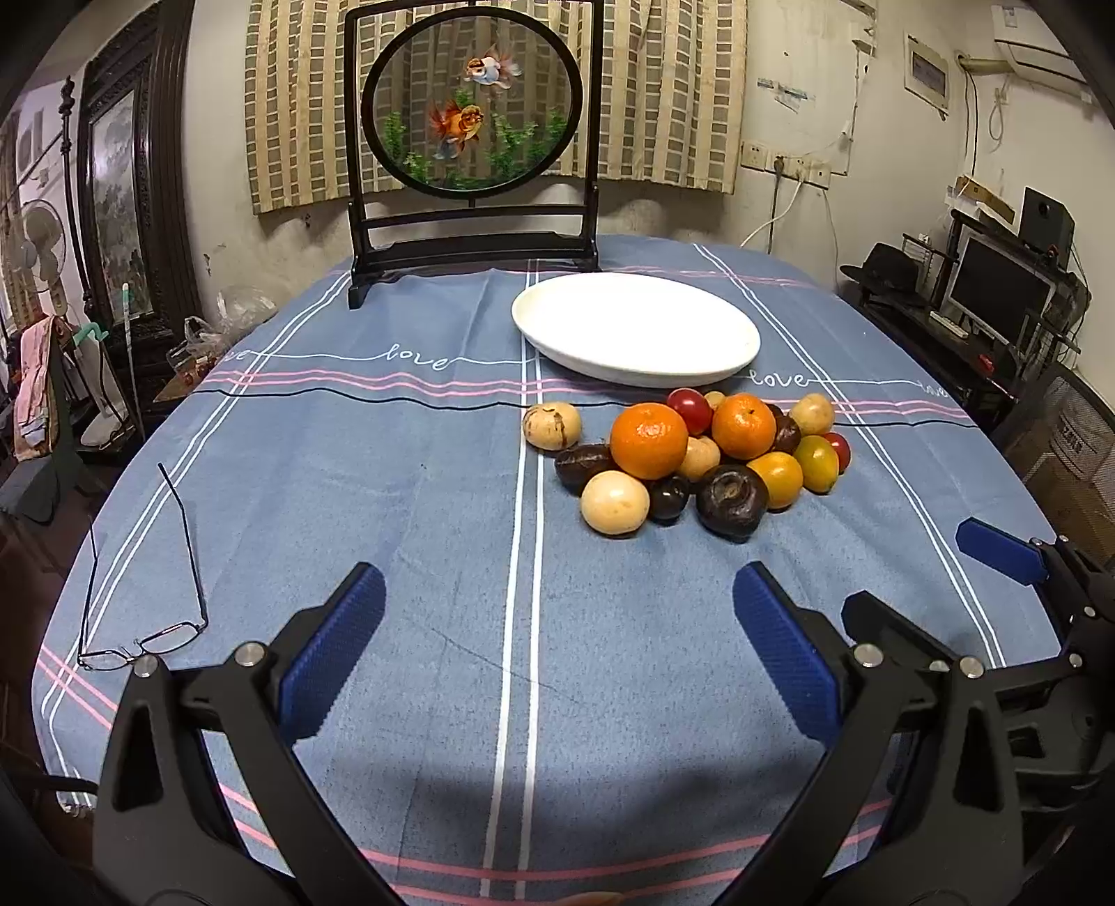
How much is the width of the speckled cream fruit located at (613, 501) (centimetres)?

Around 3.9 centimetres

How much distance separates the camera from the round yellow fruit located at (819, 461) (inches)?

Around 10.4 inches

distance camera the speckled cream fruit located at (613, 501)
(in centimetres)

Around 23.8 centimetres

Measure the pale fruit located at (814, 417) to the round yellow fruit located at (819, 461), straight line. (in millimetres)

Around 48 millimetres

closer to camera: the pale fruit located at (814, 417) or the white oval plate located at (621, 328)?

The pale fruit

